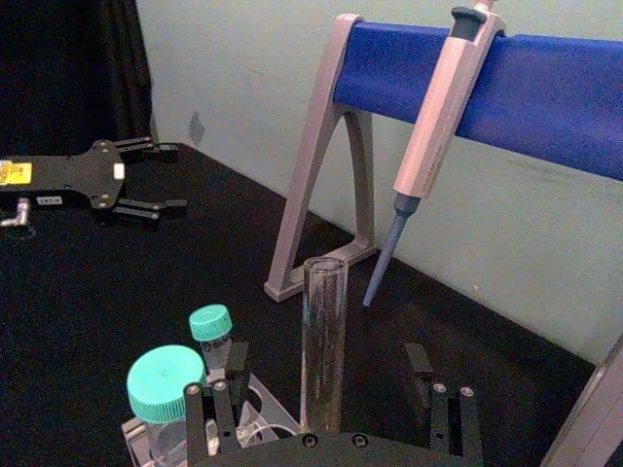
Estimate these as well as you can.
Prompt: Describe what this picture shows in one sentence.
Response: A robot gripper is over a dark tabletop with a clear glass tube, two containers with teal caps in a rack, and a pipette hanging on a blue and grey stand, while another robot arm's gripper is visible at the left.

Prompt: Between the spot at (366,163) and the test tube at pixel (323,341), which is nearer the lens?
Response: The test tube at pixel (323,341).

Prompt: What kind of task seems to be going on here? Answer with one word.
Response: Labwork

